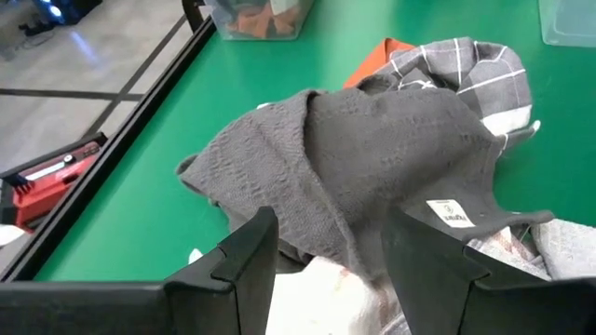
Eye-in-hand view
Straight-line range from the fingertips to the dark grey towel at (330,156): 12.4 centimeters.
